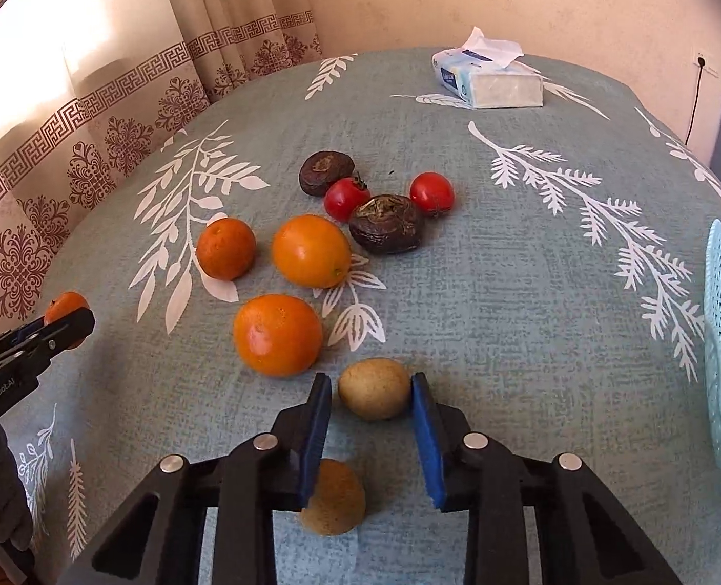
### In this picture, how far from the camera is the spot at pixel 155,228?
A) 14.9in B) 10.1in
B)

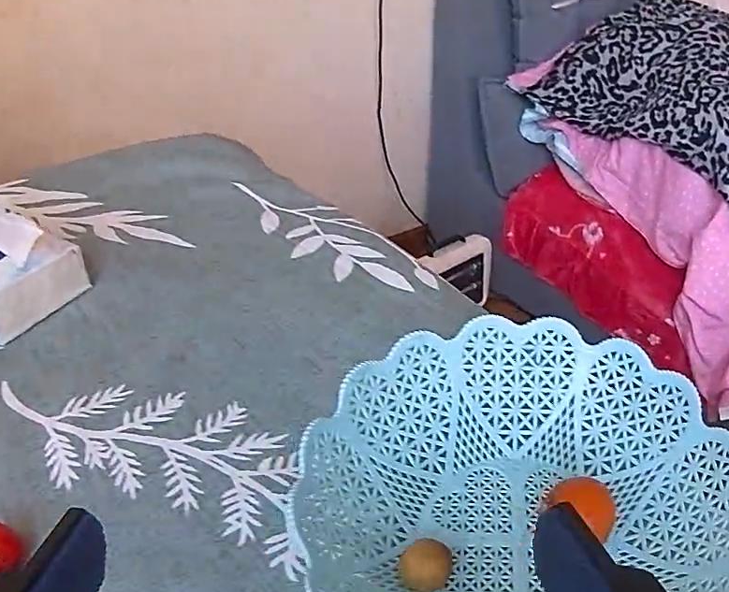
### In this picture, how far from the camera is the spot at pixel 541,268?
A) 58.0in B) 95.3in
A)

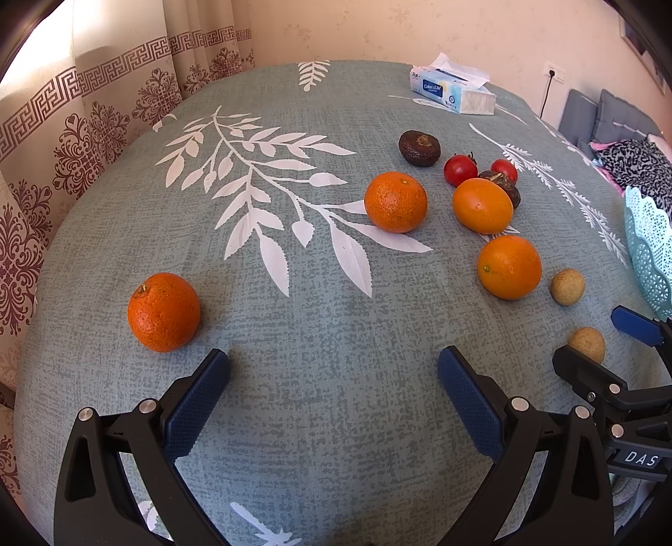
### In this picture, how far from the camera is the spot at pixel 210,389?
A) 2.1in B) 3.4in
B)

